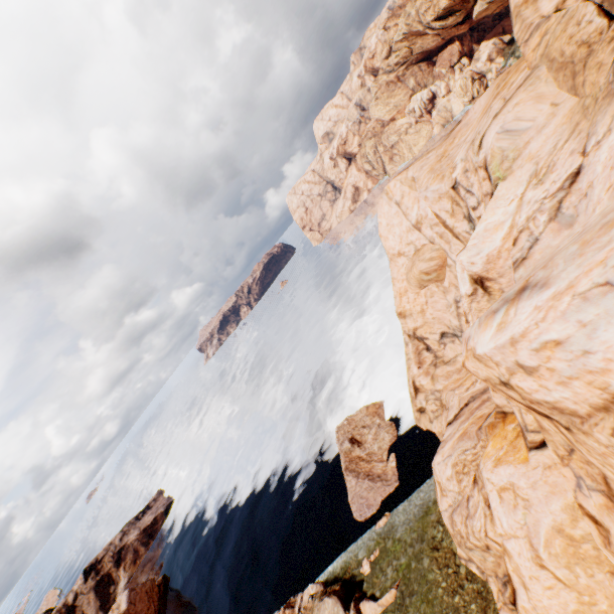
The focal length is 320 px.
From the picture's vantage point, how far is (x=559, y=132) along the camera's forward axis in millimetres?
13200

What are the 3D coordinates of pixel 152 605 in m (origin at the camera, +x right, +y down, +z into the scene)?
(-24.57, 47.71, 51.37)

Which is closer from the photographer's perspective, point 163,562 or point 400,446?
point 400,446

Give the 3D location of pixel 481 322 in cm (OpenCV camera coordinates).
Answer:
(507, 46, 924)

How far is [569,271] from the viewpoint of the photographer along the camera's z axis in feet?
22.7

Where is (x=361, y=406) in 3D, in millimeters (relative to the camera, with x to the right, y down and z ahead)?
(7986, 14266, 46030)

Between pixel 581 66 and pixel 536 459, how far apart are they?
633 inches

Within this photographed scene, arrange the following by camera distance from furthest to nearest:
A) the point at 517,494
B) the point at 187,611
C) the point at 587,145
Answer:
the point at 187,611
the point at 517,494
the point at 587,145

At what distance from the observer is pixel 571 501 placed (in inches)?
491

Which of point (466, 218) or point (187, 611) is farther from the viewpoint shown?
point (187, 611)

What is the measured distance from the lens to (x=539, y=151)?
1384 centimetres

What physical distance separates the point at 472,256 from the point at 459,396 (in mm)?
17121

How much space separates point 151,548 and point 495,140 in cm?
10245

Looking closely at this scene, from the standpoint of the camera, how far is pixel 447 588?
20595 mm

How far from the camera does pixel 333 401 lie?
2100 inches

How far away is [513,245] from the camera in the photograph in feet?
42.9

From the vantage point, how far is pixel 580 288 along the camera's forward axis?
20.6ft

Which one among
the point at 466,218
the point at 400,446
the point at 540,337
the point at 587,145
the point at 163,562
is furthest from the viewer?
the point at 163,562

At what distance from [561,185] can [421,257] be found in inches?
697

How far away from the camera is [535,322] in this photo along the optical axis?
7.01 meters

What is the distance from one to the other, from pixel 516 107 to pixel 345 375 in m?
45.8

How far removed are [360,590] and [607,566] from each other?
21.4m

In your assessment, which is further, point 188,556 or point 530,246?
point 188,556
